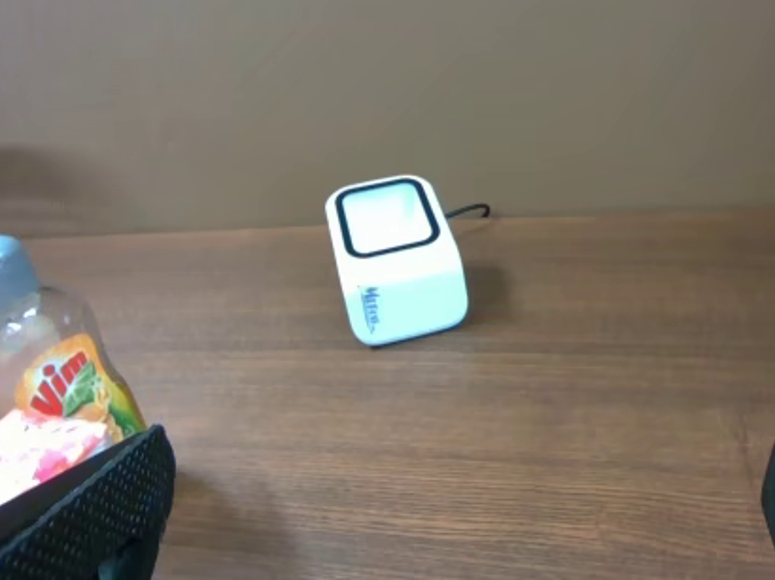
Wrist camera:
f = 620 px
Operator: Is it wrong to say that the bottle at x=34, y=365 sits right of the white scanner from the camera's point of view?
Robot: yes
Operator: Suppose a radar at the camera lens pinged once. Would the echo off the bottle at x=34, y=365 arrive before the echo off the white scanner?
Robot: yes
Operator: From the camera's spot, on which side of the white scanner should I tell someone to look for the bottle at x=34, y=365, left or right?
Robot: left
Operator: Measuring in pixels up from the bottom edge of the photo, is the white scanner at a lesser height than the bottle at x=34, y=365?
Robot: no
